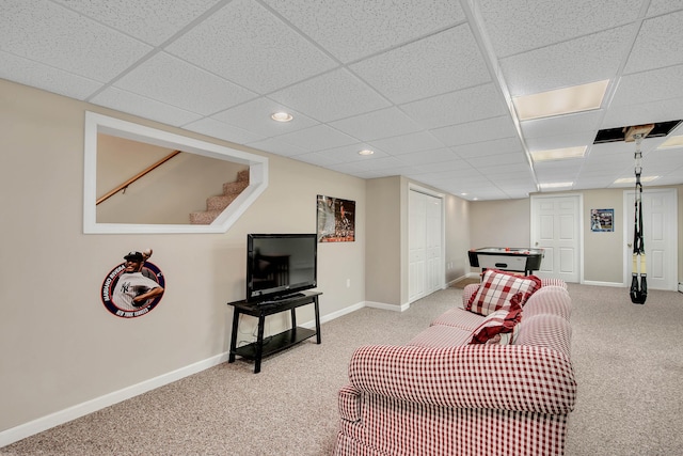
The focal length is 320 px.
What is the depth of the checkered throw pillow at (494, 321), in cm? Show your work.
Edge pixels: (469, 342), (522, 301)
True size ≈ 31.6 cm
Apparent size = sqrt((522 - 469)^2 + (342 - 301)^2) = 67 px
Depth = focal length * true size / apparent size = 320 * 31.6 / 67 = 150.9 cm
